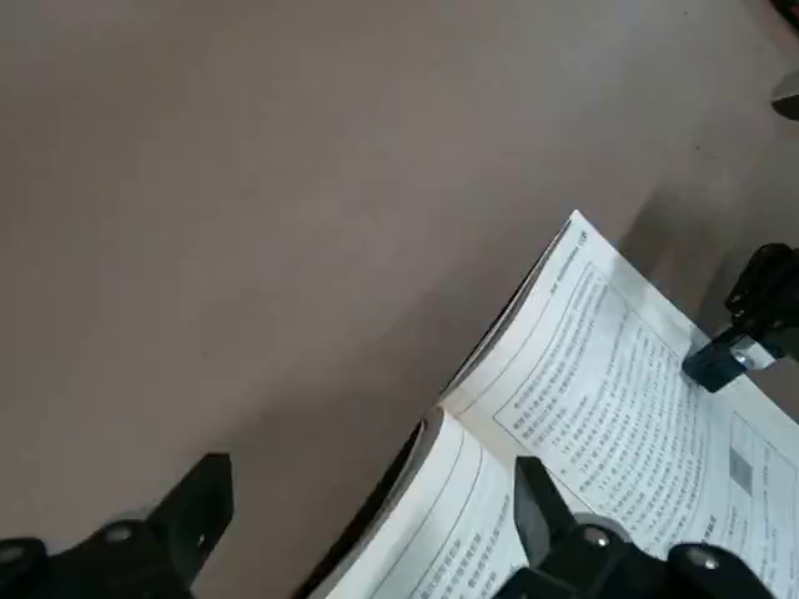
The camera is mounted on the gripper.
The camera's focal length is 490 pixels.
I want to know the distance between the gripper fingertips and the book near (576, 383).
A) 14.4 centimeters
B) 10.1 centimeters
A
